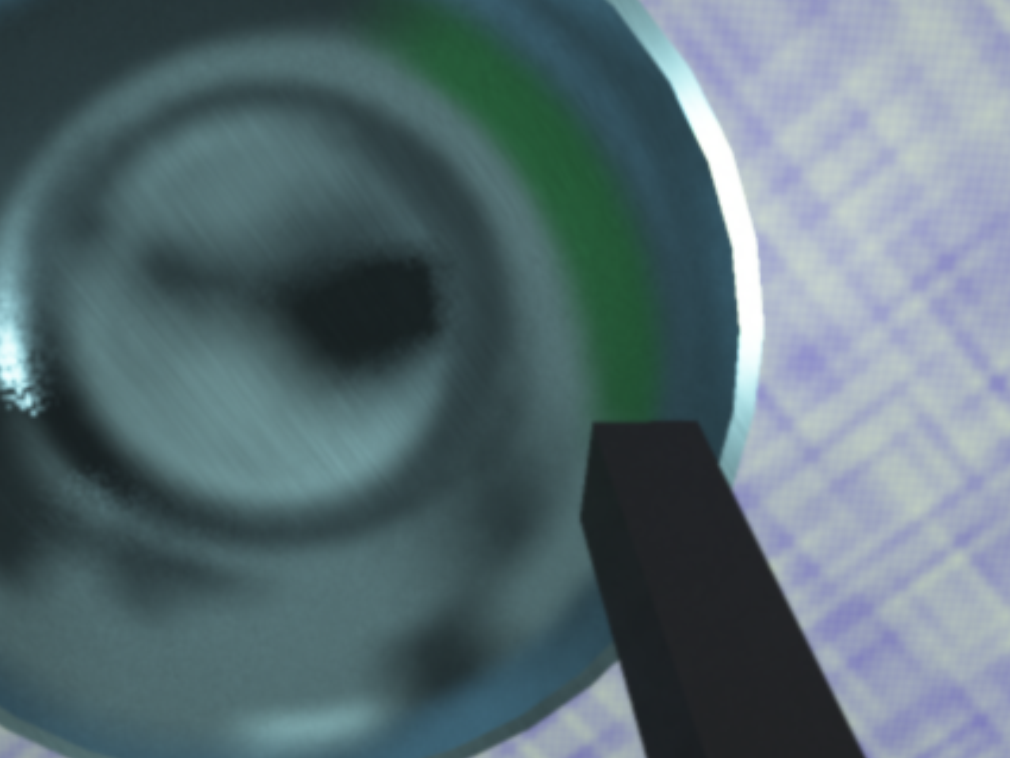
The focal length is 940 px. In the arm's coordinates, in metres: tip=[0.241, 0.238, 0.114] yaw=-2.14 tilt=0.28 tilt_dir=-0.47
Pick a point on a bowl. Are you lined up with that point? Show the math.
Bowl: at (245, 293)
Where the gripper would land: (308, 332)
Offset right in the image ≈ -0.011 m
Offset up in the image ≈ 0.007 m
Image right, in the arm's axes = (cos(yaw), sin(yaw)) = (cos(-2.14), sin(-2.14)) = (-0.539, -0.842)
Image up, in the arm's axes = (-sin(yaw), cos(yaw)) = (0.842, -0.539)
Move = offset right × image right + offset up × image up = -0.011 × (-0.539, -0.842) + 0.007 × (0.842, -0.539) = (0.012, 0.005) m
Target = tip + move = (0.241, 0.238) + (0.012, 0.005) = (0.253, 0.243) m
Distance to move = √(0.012² + 0.005²) = 0.013 m
Lined up (within 0.02 m)? 0.013 < 0.02, so yes
